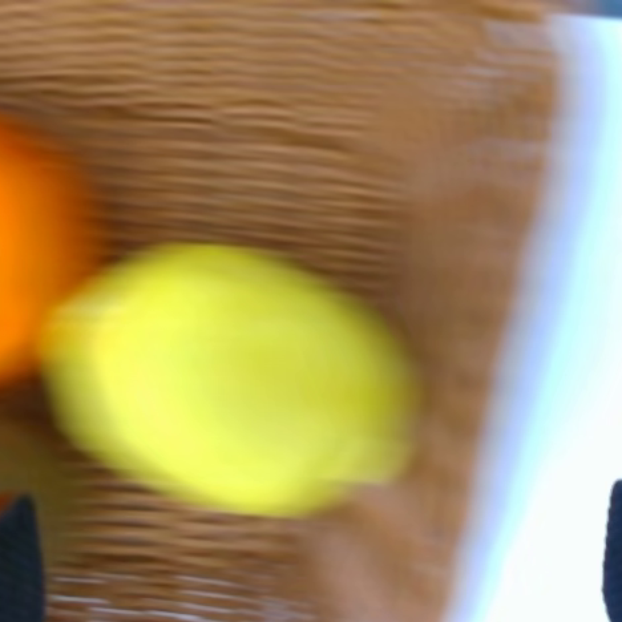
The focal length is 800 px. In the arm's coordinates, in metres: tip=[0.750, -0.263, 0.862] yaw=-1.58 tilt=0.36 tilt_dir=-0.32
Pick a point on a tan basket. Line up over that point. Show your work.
Tan basket: at (363, 138)
Spot straight below the gripper: (262, 403)
Offset right in the picture: about 0.031 m
Offset up in the picture: about 0.079 m
Picture right, in the arm's axes = (cos(yaw), sin(yaw)) = (cos(-1.58), sin(-1.58)) = (-0.009, -1.000)
Picture up, in the arm's axes = (-sin(yaw), cos(yaw)) = (1.000, -0.009)
Move = offset right * picture right + offset up * picture up = 0.031 * (-0.009, -1.000) + 0.079 * (1.000, -0.009) = (0.079, -0.032) m
Target = tip + move = (0.750, -0.263) + (0.079, -0.032) = (0.829, -0.295) m
Distance to move = sqrt(0.079^2 + (-0.032)^2) = 0.085 m
Lined up before the move (within 0.02 m)? 0.085 >= 0.02, so no
